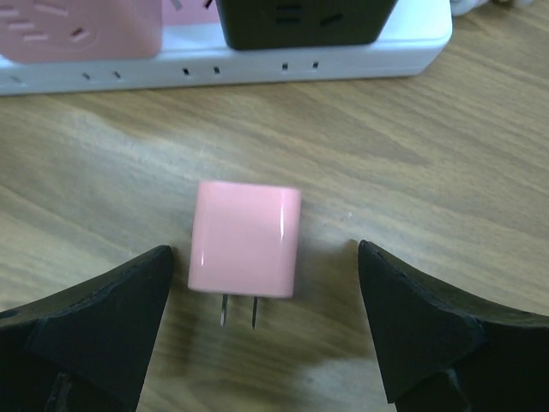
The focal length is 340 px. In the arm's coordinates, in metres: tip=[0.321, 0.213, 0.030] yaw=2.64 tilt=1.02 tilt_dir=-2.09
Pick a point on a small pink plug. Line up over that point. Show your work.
Small pink plug: at (246, 223)
Where the gripper would land: (264, 252)
Error right in the picture: about -0.007 m
Error up in the picture: about 0.011 m
Picture right, in the arm's axes = (cos(yaw), sin(yaw)) = (cos(2.64), sin(2.64)) = (-0.877, 0.481)
Picture up, in the arm's axes = (-sin(yaw), cos(yaw)) = (-0.481, -0.877)
Move = error right * picture right + error up * picture up = -0.007 * (-0.877, 0.481) + 0.011 * (-0.481, -0.877) = (0.001, -0.013) m
New position = tip + move = (0.321, 0.213) + (0.001, -0.013) = (0.322, 0.200) m
Length of the move = sqrt(0.001^2 + (-0.013)^2) = 0.013 m
Lined up to begin with (within 0.02 m)? 0.013 < 0.02, so yes
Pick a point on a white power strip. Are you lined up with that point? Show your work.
White power strip: at (195, 57)
Where the gripper would land: (264, 252)
Error right in the picture: about -0.027 m
Error up in the picture: about 0.076 m
Picture right, in the arm's axes = (cos(yaw), sin(yaw)) = (cos(2.64), sin(2.64)) = (-0.877, 0.481)
Picture up, in the arm's axes = (-sin(yaw), cos(yaw)) = (-0.481, -0.877)
Move = error right * picture right + error up * picture up = -0.027 * (-0.877, 0.481) + 0.076 * (-0.481, -0.877) = (-0.013, -0.080) m
New position = tip + move = (0.321, 0.213) + (-0.013, -0.080) = (0.308, 0.133) m
Length of the move = sqrt((-0.013)^2 + (-0.080)^2) = 0.081 m
Lined up (within 0.02 m)? 0.081 >= 0.02, so no
